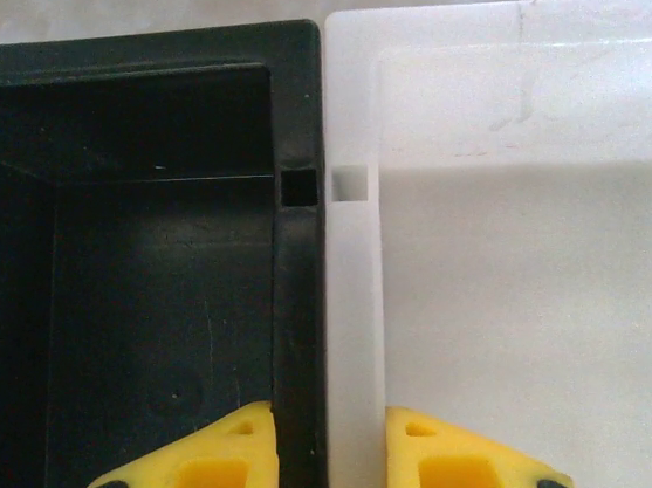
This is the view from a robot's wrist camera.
Q: What's nearer the camera in this picture, the black bin located at (x=118, y=301) or the surface at (x=404, y=444)?
A: the surface at (x=404, y=444)
Q: Check whether the distance from the camera to the surface at (x=130, y=478) is below 3 cm. Answer yes or no.
A: no
Q: Find the depth of the white bin located at (x=528, y=324). Round it.
A: about 15 cm
Q: So how far away from us is the surface at (x=571, y=390) in this picture? Round it.
A: about 15 cm
